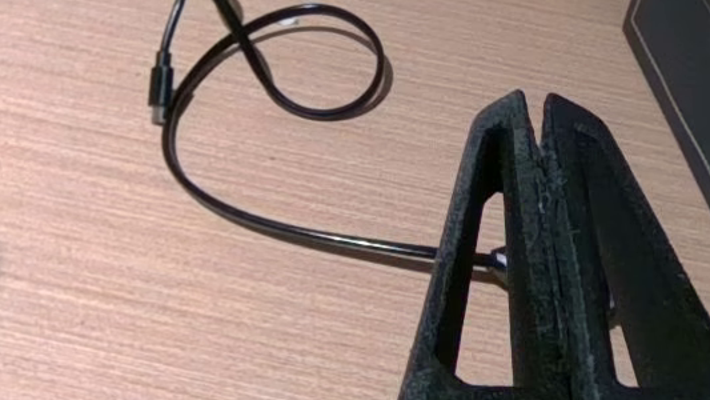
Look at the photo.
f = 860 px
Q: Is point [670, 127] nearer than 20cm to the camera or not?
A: No.
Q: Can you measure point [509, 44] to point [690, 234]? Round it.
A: About 13cm.
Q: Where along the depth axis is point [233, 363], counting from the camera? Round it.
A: About 28cm.
